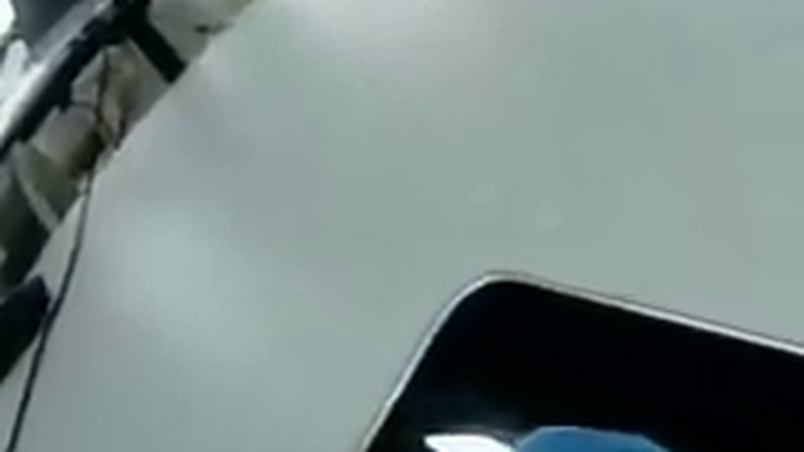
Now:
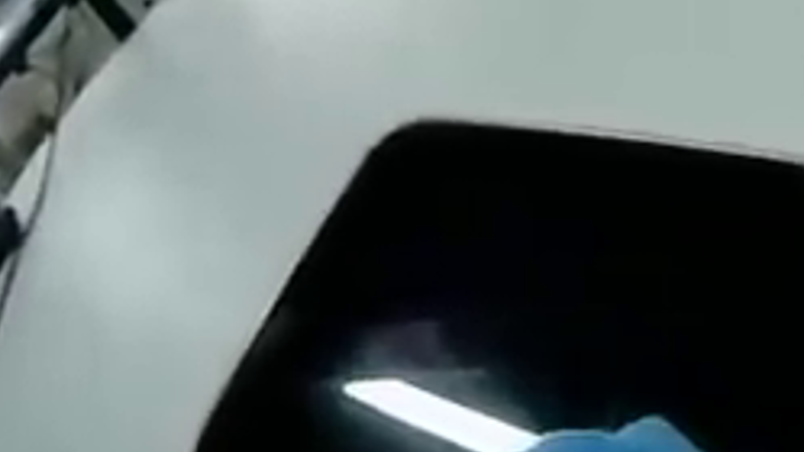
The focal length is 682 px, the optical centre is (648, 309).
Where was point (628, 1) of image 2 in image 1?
[759, 110]
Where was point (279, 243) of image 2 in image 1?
[330, 401]
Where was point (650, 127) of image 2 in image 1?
out of view
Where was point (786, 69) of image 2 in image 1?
out of view
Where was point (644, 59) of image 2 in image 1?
[789, 200]
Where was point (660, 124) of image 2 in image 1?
out of view
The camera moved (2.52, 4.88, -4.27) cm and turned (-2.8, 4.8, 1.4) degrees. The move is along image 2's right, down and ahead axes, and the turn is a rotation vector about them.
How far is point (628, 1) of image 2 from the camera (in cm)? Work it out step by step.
Same point in image 1: (759, 110)
Lens distortion: too large to triangulate
Estimated depth ~ 25.8 cm
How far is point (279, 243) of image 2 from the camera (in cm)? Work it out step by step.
Same point in image 1: (330, 401)
Lens distortion: too large to triangulate
Estimated depth ~ 23.8 cm
